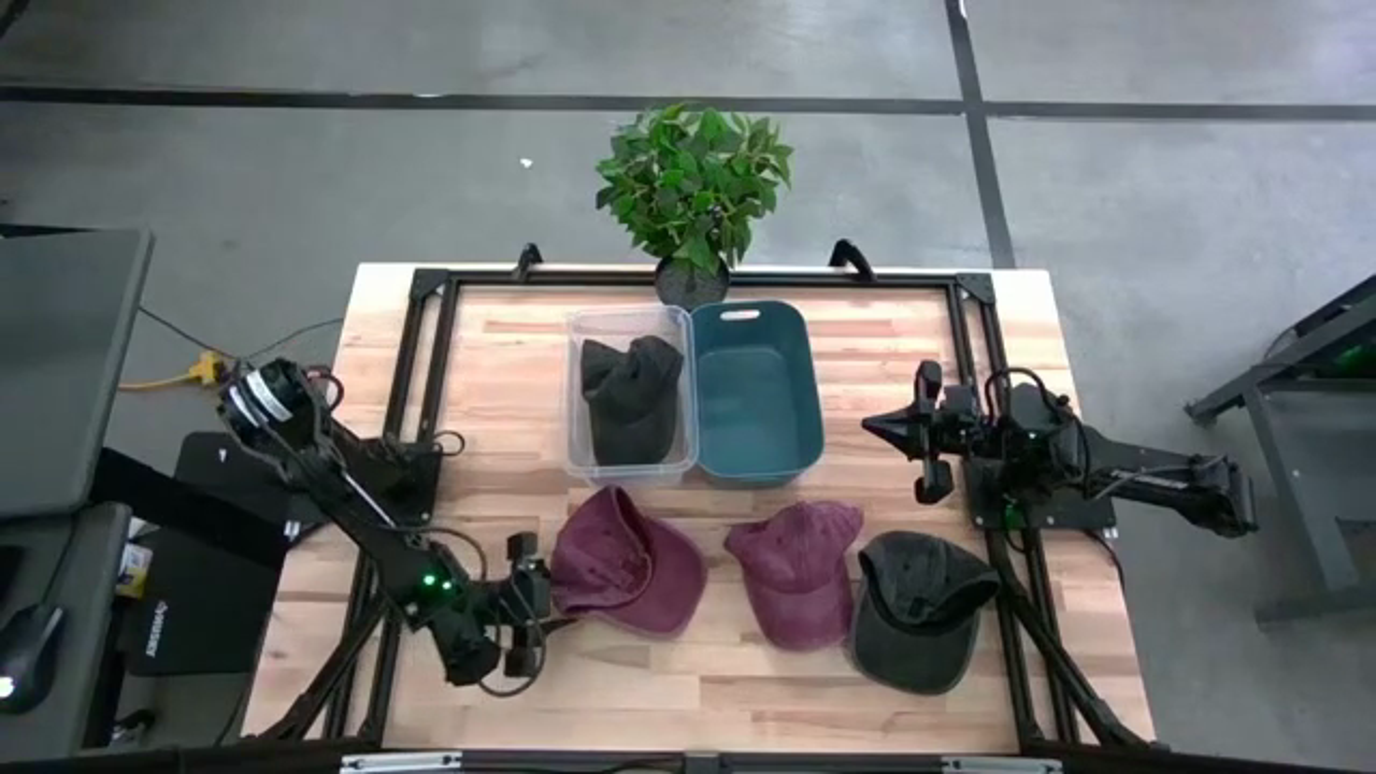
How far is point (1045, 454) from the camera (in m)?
0.827
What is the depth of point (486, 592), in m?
0.846
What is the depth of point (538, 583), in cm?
83.3
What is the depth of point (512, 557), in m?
0.907
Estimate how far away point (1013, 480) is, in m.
0.918
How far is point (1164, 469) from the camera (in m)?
0.841
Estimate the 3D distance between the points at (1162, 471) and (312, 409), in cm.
98.3
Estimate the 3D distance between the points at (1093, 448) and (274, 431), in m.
0.938
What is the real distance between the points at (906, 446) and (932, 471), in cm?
7.4
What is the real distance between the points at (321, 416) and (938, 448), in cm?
71.3
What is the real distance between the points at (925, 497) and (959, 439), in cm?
8.6
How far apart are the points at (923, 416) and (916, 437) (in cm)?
4.2
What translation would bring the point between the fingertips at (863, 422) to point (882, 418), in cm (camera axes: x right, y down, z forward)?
2.3, -0.6, -0.7
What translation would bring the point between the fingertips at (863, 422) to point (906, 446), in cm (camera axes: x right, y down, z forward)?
5.5, 3.1, -0.4
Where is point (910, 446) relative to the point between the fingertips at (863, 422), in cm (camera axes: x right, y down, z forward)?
5.8, 3.0, -1.2
